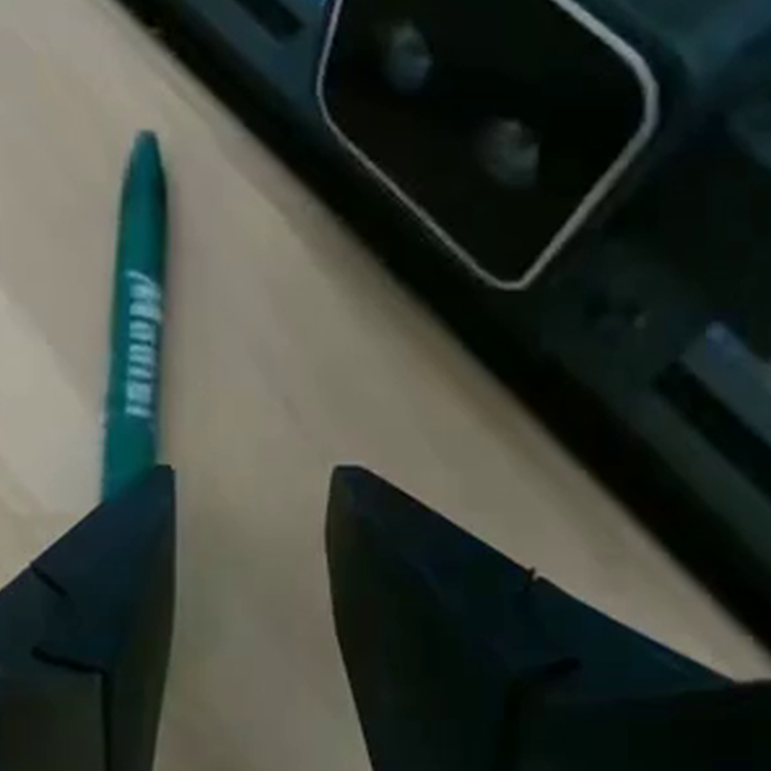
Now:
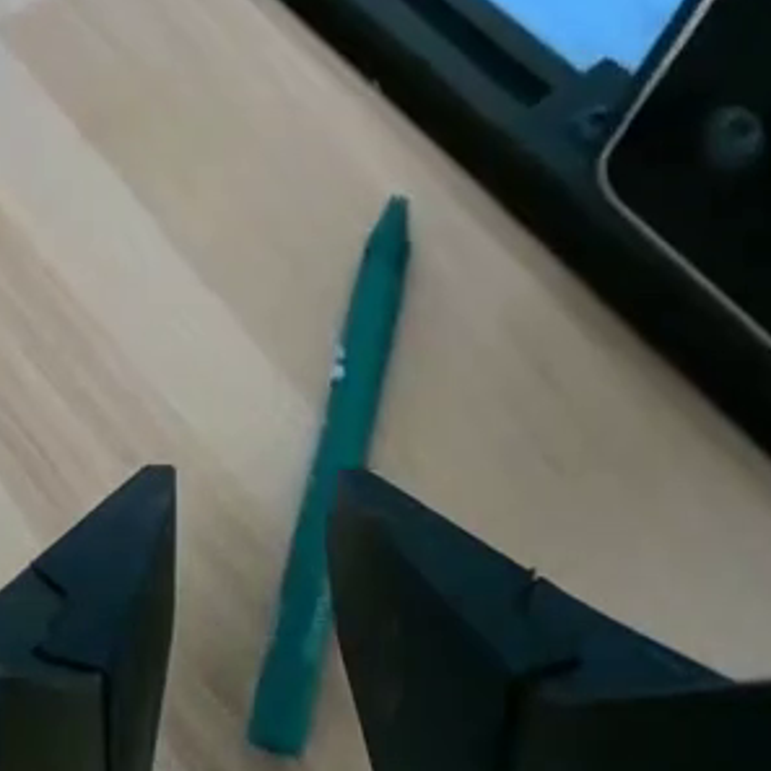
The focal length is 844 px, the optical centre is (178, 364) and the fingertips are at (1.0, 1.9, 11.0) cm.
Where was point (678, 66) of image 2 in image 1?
out of view
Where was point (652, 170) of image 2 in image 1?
[363, 98]
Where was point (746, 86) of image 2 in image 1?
out of view
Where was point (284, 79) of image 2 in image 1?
[44, 15]
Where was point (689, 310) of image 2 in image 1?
[410, 237]
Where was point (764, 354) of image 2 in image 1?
[470, 277]
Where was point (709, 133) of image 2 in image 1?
[391, 52]
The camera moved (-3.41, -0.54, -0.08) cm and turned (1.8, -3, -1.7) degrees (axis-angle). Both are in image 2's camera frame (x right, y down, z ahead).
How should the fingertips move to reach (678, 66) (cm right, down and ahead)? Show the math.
Match in image 1: out of view, so can't triangulate
Depth by eye ≈ 10.3 cm
Right of the camera = (x - centre x) · depth / focal length = (678 - 178) · 10.3 / 844 = 6.1 cm
Down from the camera = (y - centre y) · depth / focal length = (66 - 364) · 10.3 / 844 = -3.6 cm
From the fingertips = (right, down, depth) - fingertips = (6.1, -3.6, 10.3) - (1.0, 1.9, 11.0) = (5.1, -5.5, -0.7) cm
Between the fingers? no
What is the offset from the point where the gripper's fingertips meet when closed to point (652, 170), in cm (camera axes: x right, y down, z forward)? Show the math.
Match in image 1: (363, 98)
Lens distortion: small
With the camera's turn undone = (363, 98) rotated by (-1.8, 3, 1.7) degrees = (415, 130)
Shift in x = 415 - 652 = -237 px
Pixels from centre = 415 - 178 = 237 px
Depth = (focal length · move right - pixels from centre · move ahead) / shift = (844 · (-3.41) - 237 · (-0.08)) / (-237) = (-2878.04 - (-18.96)) / (-237) = -2859.08 / (-237) = 12.1 cm
Right of the camera = (x - centre x) · depth / focal length = (652 - 178) · 12.1 / 844 = 6.8 cm
Down from the camera = (y - centre y) · depth / focal length = (170 - 364) · 12.1 / 844 = -2.8 cm
From the fingertips = (right, down, depth) - fingertips = (6.8, -2.8, 12.1) - (1.0, 1.9, 11.0) = (5.8, -4.7, 1.1) cm
Between the fingers? no
